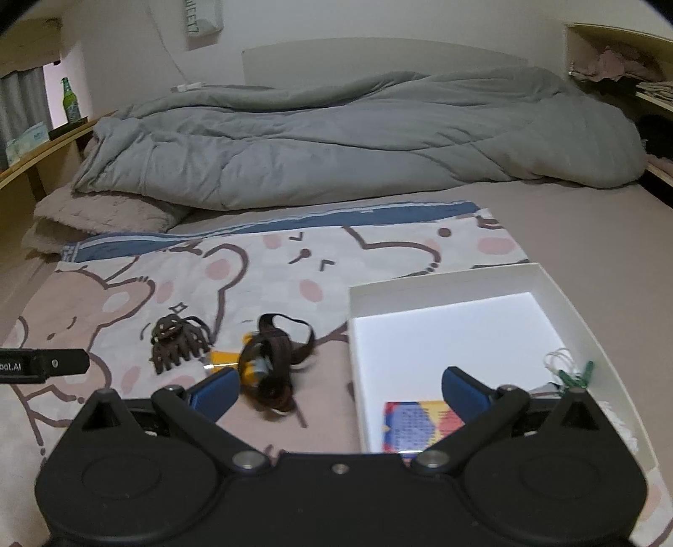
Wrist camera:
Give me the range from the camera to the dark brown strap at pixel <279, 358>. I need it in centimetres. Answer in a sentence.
The distance from the camera to the dark brown strap at pixel <279, 358> is 28.4 centimetres.
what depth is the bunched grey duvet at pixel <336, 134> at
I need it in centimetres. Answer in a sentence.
Relative to the camera, the bunched grey duvet at pixel <336, 134> sits at a depth of 66.1 centimetres.
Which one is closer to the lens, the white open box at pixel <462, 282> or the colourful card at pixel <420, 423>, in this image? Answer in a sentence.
In the comparison between the white open box at pixel <462, 282> and the colourful card at pixel <420, 423>, the closer to the camera is the colourful card.
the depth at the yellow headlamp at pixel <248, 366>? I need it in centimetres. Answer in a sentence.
The yellow headlamp at pixel <248, 366> is at a depth of 29.3 centimetres.
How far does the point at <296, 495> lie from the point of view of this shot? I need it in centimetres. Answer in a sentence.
In this image, the depth of the point at <296, 495> is roughly 4.6 centimetres.
